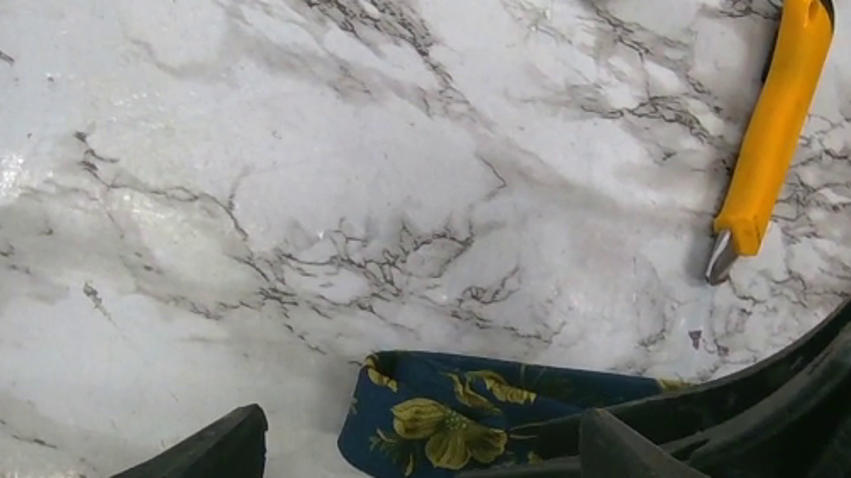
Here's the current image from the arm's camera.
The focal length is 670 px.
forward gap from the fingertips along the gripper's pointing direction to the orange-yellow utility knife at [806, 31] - 8.5 in
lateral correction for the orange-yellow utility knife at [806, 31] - Right
